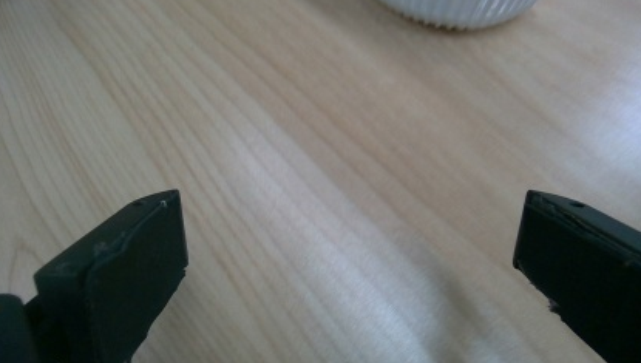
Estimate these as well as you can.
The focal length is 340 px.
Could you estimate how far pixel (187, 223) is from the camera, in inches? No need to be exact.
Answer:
5 in
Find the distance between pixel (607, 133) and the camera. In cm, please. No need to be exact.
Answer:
16 cm
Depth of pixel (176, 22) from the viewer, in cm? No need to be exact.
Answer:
20 cm
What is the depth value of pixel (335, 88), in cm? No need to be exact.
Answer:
17 cm
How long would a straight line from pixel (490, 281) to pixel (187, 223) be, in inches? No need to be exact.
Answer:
5 in
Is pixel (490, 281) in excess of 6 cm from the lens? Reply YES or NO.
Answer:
YES
